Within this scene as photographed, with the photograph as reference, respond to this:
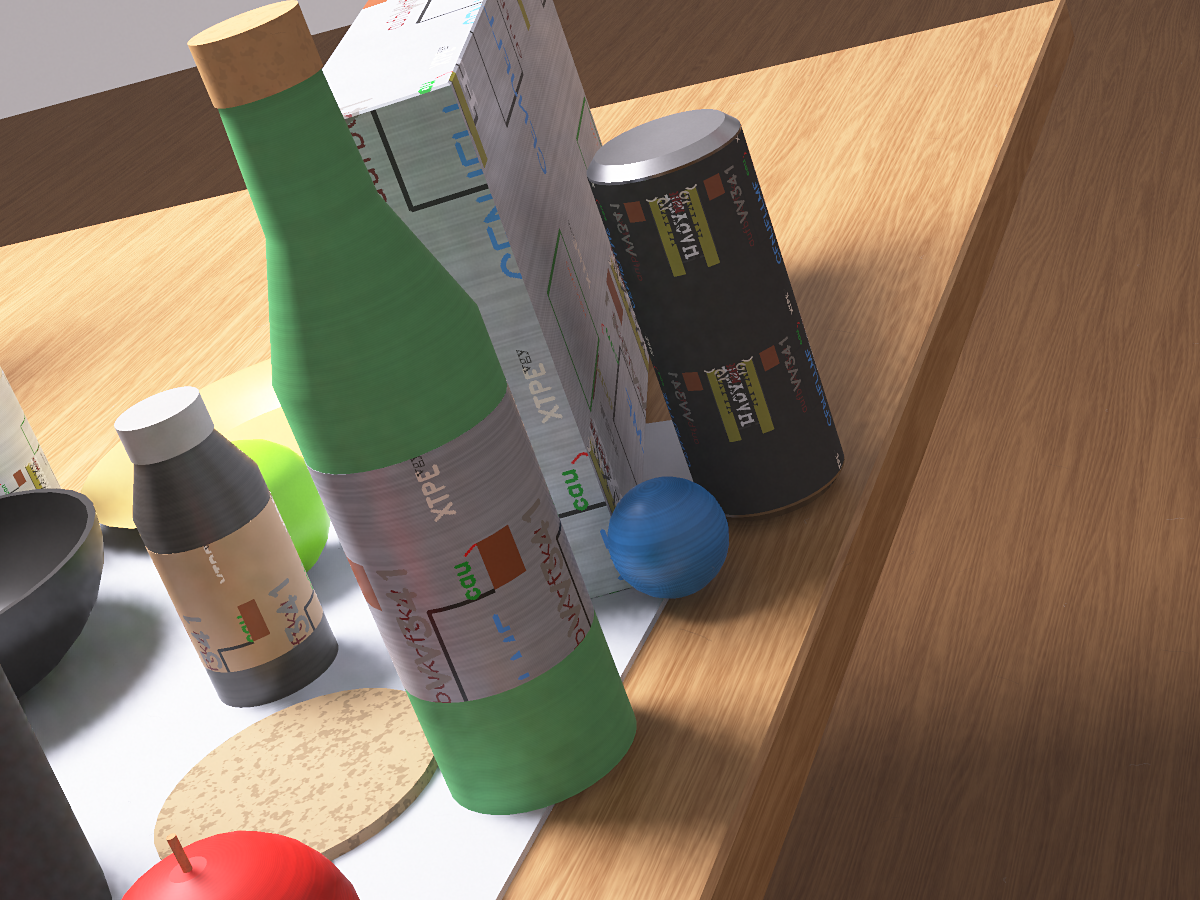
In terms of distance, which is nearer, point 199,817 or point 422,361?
point 422,361

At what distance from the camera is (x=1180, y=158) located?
265.3cm

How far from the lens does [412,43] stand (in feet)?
2.189

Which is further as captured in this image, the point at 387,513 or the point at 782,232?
the point at 782,232

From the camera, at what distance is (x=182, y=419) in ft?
2.125

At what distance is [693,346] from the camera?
650mm

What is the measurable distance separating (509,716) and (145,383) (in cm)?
55.9

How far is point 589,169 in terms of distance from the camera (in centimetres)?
64.8

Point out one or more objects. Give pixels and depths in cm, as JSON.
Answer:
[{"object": "can", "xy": [717, 312], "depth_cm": 64.3}]

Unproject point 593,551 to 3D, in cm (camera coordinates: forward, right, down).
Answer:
(66.1, -0.2, 3.4)

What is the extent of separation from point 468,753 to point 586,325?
0.202 metres

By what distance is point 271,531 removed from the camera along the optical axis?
668mm

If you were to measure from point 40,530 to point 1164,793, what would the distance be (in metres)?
0.988

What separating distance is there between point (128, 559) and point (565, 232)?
0.252 meters

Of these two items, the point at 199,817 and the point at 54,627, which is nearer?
the point at 199,817

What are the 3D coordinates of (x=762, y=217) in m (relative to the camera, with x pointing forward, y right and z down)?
(0.647, 0.053, -0.076)

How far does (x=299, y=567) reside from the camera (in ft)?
2.237

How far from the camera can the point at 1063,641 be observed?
5.682 ft
